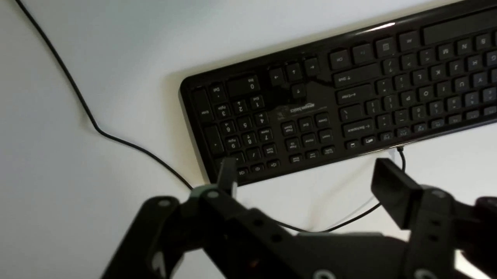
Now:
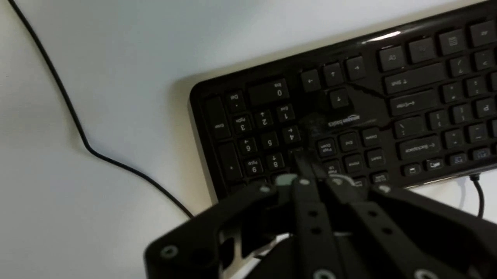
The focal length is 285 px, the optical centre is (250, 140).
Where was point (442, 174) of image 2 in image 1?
[374, 147]
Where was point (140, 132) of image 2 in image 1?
[140, 116]
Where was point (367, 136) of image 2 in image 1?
[320, 119]
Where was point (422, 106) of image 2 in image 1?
[361, 97]
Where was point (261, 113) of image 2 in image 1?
[238, 102]
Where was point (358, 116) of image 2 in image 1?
[313, 104]
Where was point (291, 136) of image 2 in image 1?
[261, 120]
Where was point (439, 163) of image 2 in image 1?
[372, 139]
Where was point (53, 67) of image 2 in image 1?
[62, 62]
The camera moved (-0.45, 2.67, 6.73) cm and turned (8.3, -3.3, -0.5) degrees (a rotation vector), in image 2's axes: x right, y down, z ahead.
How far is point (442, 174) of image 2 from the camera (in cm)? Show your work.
In image 1: (374, 147)
Lens distortion: small
Without the rotation = (374, 147) rotated by (-8.3, 3.3, 0.5) degrees = (396, 191)
Shift in x = 396 - 442 = -46 px
Pixels from centre = 396 - 250 = 146 px
Depth = (focal length * move right - pixels from centre * move ahead) / shift = (285 * (-0.45) - 146 * 6.73) / (-46) = (-128.25 - 982.58) / (-46) = -1110.83 / (-46) = 24.1 cm
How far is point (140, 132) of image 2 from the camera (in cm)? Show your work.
In image 1: (140, 116)
Lens distortion: small
Without the rotation = (140, 116) rotated by (-8.3, 3.3, 0.5) degrees = (159, 157)
Shift in y = 157 - 132 = 25 px
Pixels from centre = 157 - 140 = 17 px
Depth = (focal length * move down - pixels from centre * move ahead) / shift = (285 * 2.67 - 17 * 6.73) / 25 = (760.95 - 114.41) / 25 = 646.54 / 25 = 25.9 cm
